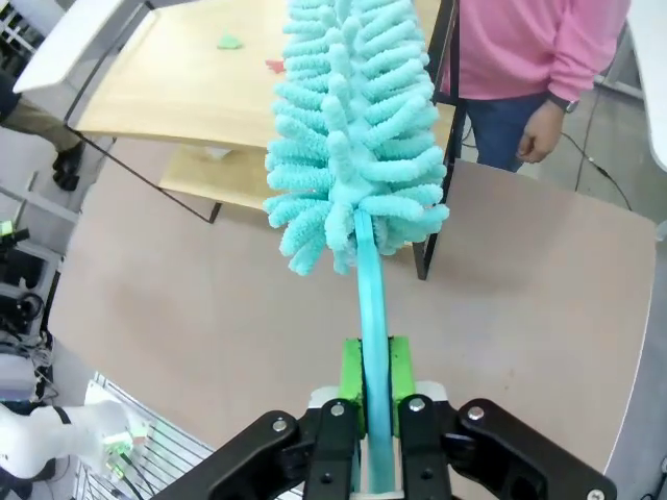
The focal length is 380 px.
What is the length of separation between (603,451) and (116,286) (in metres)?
0.920

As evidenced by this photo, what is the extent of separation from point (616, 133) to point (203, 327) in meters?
1.770

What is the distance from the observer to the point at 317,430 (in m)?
0.099

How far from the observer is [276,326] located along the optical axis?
0.586m

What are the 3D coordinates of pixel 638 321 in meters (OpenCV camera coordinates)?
(0.475, 0.092, 0.433)

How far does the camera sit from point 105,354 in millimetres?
669

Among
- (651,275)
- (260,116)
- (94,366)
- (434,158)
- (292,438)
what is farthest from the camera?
(94,366)

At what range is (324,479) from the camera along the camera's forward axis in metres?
0.080

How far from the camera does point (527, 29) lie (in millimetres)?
416

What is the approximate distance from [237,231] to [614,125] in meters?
1.679

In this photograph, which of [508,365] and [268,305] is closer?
[508,365]

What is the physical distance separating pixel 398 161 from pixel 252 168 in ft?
1.207

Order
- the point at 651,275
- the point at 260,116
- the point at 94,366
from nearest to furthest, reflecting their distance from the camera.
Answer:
1. the point at 260,116
2. the point at 651,275
3. the point at 94,366

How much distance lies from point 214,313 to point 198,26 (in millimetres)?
444

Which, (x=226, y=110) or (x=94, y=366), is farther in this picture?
(x=94, y=366)

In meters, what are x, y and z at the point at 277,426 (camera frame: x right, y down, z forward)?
(-0.013, 0.046, 0.099)

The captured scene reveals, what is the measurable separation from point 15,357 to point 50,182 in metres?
1.275

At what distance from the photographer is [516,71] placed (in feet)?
1.585

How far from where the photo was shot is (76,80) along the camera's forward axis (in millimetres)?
1115

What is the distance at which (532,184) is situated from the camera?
534 mm

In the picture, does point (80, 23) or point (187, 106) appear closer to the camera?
point (187, 106)

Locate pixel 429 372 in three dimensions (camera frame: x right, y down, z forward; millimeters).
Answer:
(148, 160, 514)

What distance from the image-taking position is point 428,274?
1.795 feet
